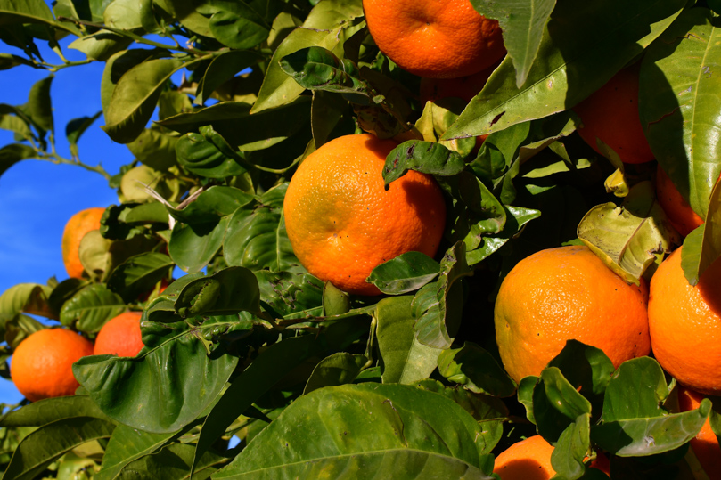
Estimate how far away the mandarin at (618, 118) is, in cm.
73.8
